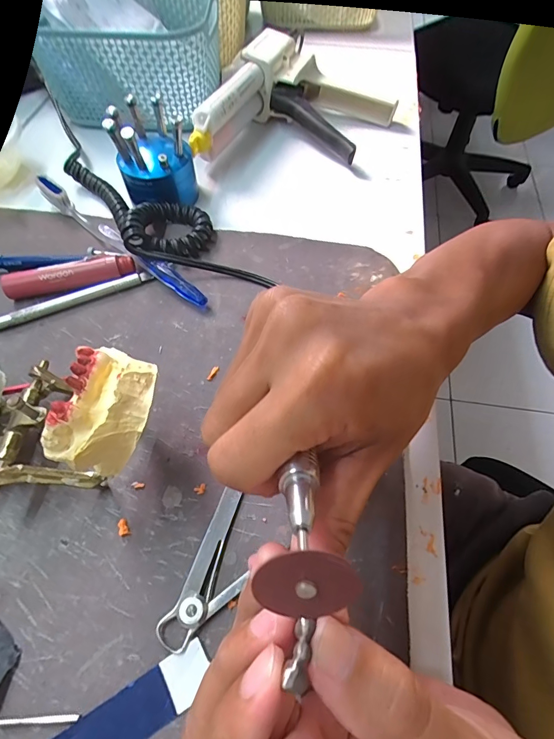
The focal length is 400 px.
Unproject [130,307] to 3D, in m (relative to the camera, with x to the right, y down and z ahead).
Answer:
(-0.103, -0.044, 0.280)

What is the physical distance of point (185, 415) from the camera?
0.239 m

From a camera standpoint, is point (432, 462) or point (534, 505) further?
point (534, 505)

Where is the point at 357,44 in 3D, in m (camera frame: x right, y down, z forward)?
(0.099, -0.402, 0.492)

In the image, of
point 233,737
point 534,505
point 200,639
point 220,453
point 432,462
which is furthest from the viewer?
point 534,505

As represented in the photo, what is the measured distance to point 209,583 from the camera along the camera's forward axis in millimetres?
192

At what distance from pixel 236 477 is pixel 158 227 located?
253 millimetres

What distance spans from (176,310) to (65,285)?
80 mm

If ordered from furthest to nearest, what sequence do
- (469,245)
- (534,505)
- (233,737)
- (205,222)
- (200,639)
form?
(534,505) → (205,222) → (469,245) → (200,639) → (233,737)

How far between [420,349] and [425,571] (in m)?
0.118

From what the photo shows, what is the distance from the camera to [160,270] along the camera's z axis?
28.4 centimetres

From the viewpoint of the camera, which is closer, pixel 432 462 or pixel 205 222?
pixel 432 462

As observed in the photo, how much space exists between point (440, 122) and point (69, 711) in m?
1.685

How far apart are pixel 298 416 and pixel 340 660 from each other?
0.212 ft

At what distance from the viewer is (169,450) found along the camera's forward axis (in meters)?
0.227

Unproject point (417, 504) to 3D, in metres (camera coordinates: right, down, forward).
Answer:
(0.076, 0.073, 0.216)

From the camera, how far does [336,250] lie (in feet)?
1.014

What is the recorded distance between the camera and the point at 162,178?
1.013 ft

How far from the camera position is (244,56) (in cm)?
36.0

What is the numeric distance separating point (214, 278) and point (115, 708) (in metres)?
0.246

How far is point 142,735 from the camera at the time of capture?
16.4cm

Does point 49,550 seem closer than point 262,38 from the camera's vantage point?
Yes

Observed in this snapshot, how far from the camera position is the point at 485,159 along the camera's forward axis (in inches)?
58.28
